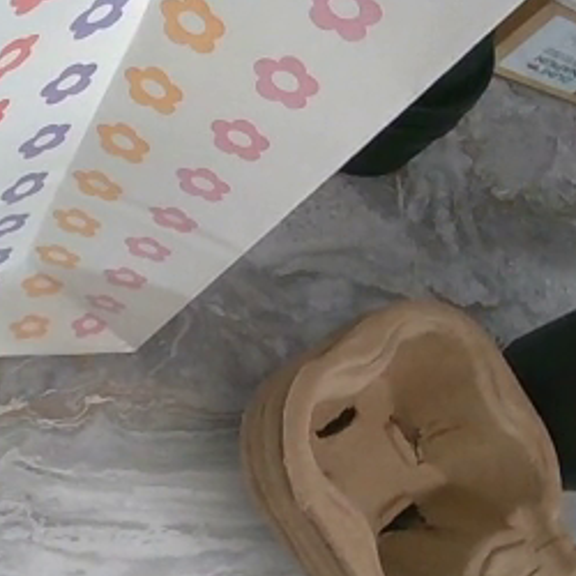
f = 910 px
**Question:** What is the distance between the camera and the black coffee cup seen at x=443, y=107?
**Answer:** Approximately 38.2 cm.

